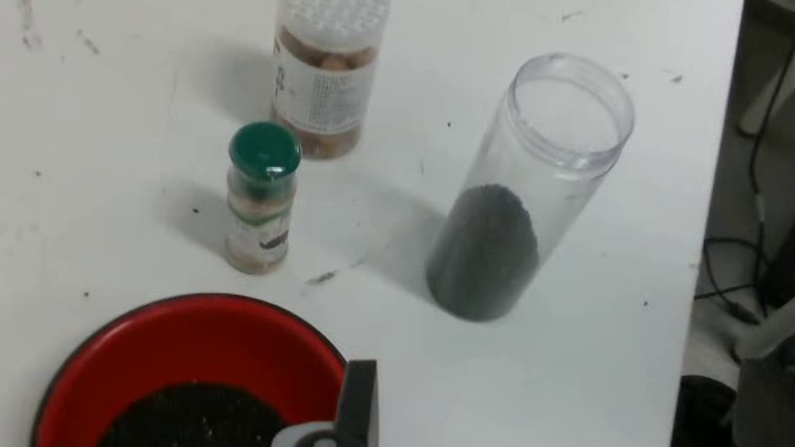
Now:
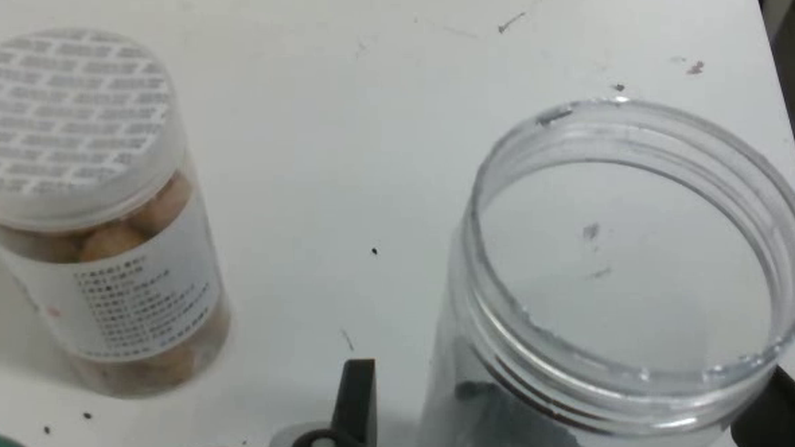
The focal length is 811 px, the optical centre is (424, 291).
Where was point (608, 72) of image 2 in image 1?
[621, 64]
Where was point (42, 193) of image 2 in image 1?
[324, 30]
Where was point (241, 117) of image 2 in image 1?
[392, 24]
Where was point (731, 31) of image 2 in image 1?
[707, 63]
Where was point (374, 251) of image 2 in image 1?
[449, 124]
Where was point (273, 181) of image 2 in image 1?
[402, 67]
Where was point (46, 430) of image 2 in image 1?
hidden
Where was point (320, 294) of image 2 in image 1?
[413, 137]
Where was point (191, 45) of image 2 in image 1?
out of view
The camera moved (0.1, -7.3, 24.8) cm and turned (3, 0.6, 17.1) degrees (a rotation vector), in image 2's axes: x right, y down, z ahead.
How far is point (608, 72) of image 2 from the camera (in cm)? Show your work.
Match in image 1: (621, 64)
Lens distortion: small
Without the rotation = (621, 64) rotated by (-3, -0.6, -17.1) degrees = (541, 63)
Parallax in x = 541 - 608 = -67 px
Pixels from centre = 541 - 424 = 117 px
Depth = (focal length * move right - pixels from centre * move ahead) / parallax = (811 * 0.1 - 117 * 24.8) / (-67) = (81.1 - 2901.6) / (-67) = -2820.5 / (-67) = 42.1 cm
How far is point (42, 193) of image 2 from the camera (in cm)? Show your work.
Match in image 1: (324, 30)
Lens distortion: small
Without the rotation = (324, 30) rotated by (-3, -0.6, -17.1) degrees = (252, 116)
Parallax in x = 252 - 42 = 210 px
Pixels from centre = 252 - 424 = -172 px
Depth = (focal length * move right - pixels from centre * move ahead) / parallax = (811 * 0.1 - (-172) * 24.8) / 210 = (81.1 - (-4265.6)) / 210 = 4346.7 / 210 = 20.7 cm
